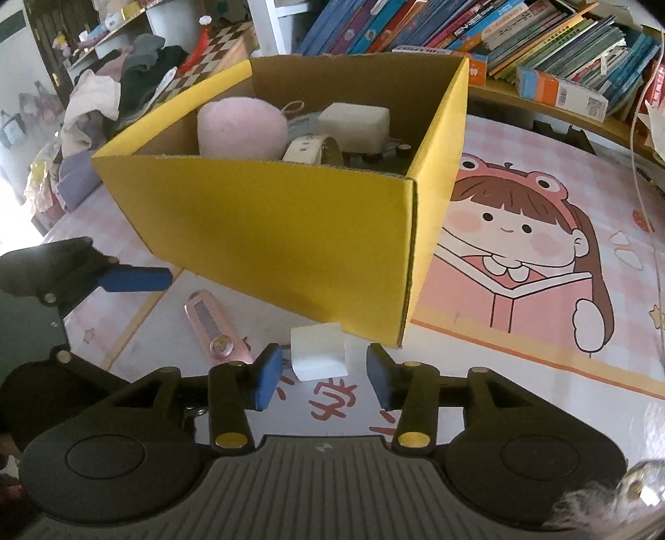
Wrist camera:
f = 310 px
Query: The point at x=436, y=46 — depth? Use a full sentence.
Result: Seen from the camera, the point at x=436, y=46 lies at a depth of 36.8 cm.
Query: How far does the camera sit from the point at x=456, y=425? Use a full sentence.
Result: Seen from the camera, the point at x=456, y=425 lies at a depth of 14.2 cm.
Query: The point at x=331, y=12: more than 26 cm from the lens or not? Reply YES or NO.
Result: YES.
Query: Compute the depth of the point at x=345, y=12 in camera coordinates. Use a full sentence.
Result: Looking through the camera, the point at x=345, y=12 is about 38.9 cm away.
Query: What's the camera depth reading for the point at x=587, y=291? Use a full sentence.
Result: In this image, the depth of the point at x=587, y=291 is roughly 17.2 cm.
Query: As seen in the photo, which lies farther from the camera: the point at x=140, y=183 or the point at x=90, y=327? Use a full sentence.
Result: When the point at x=140, y=183 and the point at x=90, y=327 are compared by camera distance, the farther is the point at x=90, y=327.
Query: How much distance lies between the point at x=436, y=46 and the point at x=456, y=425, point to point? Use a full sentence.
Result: A straight line from the point at x=436, y=46 to the point at x=456, y=425 would be 51.2 cm long.
